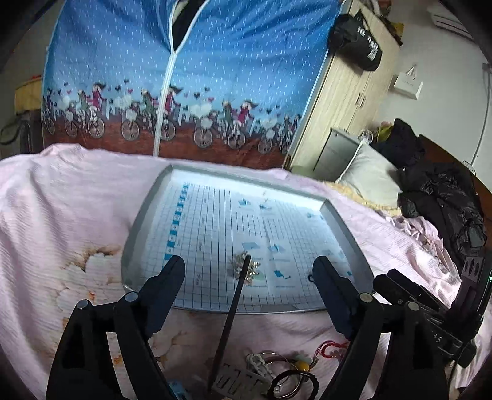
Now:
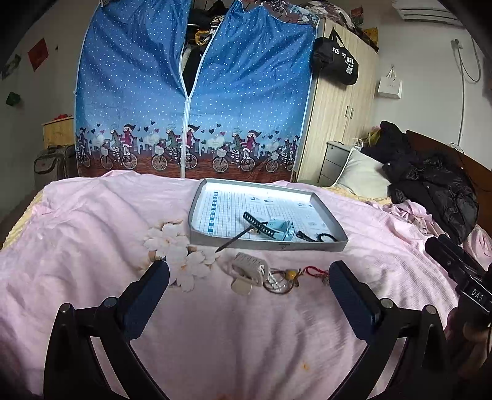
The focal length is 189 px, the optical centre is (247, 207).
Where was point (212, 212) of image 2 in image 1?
[173, 229]
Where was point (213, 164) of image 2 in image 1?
[195, 136]
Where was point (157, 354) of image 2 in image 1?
out of view
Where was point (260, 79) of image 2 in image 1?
[267, 42]
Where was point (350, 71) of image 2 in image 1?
[372, 57]
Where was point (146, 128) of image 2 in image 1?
[118, 88]
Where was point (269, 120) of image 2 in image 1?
[271, 91]
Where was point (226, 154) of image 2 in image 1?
[212, 125]
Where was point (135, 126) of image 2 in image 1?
[106, 84]
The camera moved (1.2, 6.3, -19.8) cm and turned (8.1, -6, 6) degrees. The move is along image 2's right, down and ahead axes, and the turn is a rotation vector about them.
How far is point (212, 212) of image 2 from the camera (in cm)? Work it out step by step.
In image 1: (173, 229)
Lens distortion: small
With the camera's turn undone = (173, 229) rotated by (-8.1, 6, -6) degrees = (197, 262)
Shift in y = 262 - 212 = 50 px
Pixels from centre = 262 - 207 = 55 px
Depth = (focal length · move down - pixels from centre · move ahead) / shift = (189 · 6.3 - 55 · (-19.8)) / 50 = (1190.7 - (-1089)) / 50 = 2279.7 / 50 = 45.6 cm
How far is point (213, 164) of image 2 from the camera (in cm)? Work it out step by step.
In image 1: (195, 136)
Lens distortion: too large to triangulate
Depth by eye ≈ 110.8 cm
